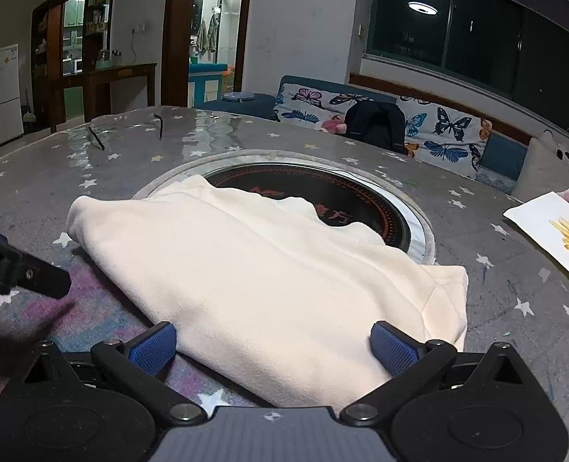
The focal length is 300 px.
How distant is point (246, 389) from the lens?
13.2 cm

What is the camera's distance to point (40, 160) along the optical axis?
377 mm

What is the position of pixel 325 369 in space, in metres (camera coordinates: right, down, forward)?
(0.018, 0.060, 0.121)

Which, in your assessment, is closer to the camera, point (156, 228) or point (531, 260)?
point (156, 228)

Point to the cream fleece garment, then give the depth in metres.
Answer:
(256, 275), 0.173 metres

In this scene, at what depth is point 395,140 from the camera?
4.478 ft

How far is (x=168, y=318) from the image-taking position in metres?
0.148

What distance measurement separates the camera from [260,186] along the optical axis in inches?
13.70

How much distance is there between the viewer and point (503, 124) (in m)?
1.721

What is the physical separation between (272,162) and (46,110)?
4.392m

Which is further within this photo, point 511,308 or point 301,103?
point 301,103

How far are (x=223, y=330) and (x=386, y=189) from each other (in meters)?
0.315

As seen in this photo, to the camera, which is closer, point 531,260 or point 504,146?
point 531,260

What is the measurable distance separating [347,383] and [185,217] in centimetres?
15.6

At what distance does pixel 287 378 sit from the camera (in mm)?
120

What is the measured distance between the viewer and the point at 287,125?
2.039 ft

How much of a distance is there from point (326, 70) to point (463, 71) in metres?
1.273

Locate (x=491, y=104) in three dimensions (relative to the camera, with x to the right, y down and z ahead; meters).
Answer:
(1.661, -1.043, 1.854)
